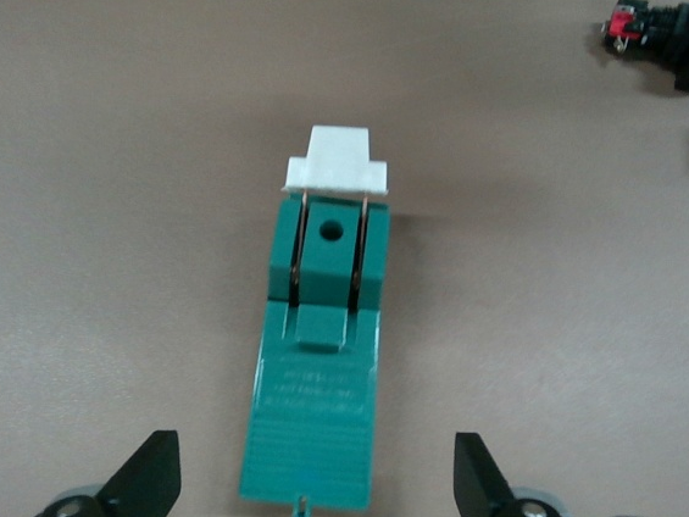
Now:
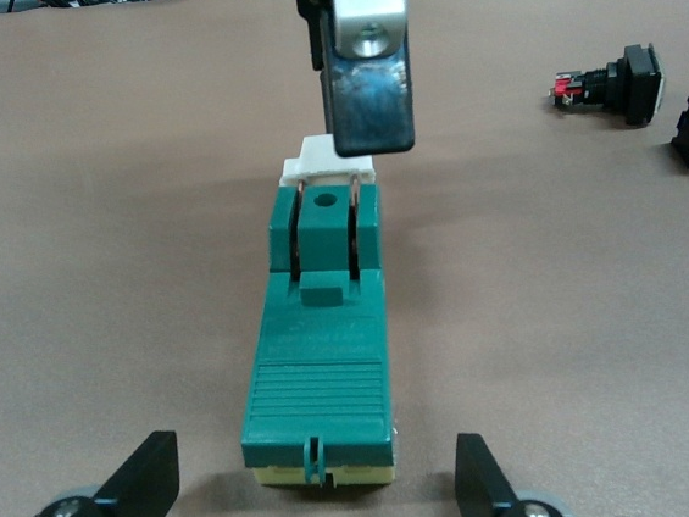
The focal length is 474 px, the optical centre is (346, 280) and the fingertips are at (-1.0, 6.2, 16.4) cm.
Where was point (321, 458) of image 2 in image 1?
[307, 515]
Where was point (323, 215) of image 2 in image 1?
[327, 254]
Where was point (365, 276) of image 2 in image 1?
[363, 318]
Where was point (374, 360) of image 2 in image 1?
[361, 422]
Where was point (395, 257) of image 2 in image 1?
[395, 250]
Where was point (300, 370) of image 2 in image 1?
[292, 426]
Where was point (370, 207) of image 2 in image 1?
[377, 253]
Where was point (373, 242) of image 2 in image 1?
[376, 291]
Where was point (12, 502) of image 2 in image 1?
[17, 496]
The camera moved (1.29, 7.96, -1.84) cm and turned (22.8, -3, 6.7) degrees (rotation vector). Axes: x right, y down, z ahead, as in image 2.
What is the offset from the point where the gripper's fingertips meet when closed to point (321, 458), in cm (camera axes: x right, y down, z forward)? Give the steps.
Match in image 1: (307, 515)
Lens distortion: small
With the camera's turn undone = (307, 515) rotated by (-22.8, 3, -6.7) degrees = (374, 830)
Disparity in y = 830 - 458 = 372 px
Pixels from centre = 830 - 280 = 550 px
Depth = (focal length × move down - pixels from centre × move ahead) / disparity = (474 × 7.96 - 550 × (-1.84)) / 372 = (3773.04 - (-1012)) / 372 = 4785.04 / 372 = 12.9 cm
Right of the camera = (x - centre x) × depth / focal length = (321 - 346) × 12.9 / 474 = -0.7 cm
Down from the camera = (y - centre y) × depth / focal length = (458 - 280) × 12.9 / 474 = 4.8 cm
Offset = (right, down, depth) - fingertips = (-0.7, 4.8, 12.9) - (-1.0, 6.2, 16.4) = (0.3, -1.4, -3.5) cm
Between the fingers? maybe
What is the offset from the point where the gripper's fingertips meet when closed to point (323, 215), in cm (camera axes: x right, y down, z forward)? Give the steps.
Match in image 1: (327, 254)
Lens distortion: small
With the camera's turn undone = (327, 254) rotated by (-22.8, 3, -6.7) degrees = (360, 450)
Disparity in y = 450 - 215 = 235 px
Pixels from centre = 450 - 280 = 170 px
Depth = (focal length × move down - pixels from centre × move ahead) / disparity = (474 × 7.96 - 170 × (-1.84)) / 235 = (3773.04 - (-312.8)) / 235 = 4085.84 / 235 = 17.4 cm
Right of the camera = (x - centre x) × depth / focal length = (323 - 346) × 17.4 / 474 = -0.8 cm
Down from the camera = (y - centre y) × depth / focal length = (215 - 280) × 17.4 / 474 = -2.4 cm
Offset = (right, down, depth) - fingertips = (-0.8, -2.4, 17.4) - (-1.0, 6.2, 16.4) = (0.2, -8.6, 1.0) cm
Between the fingers? no
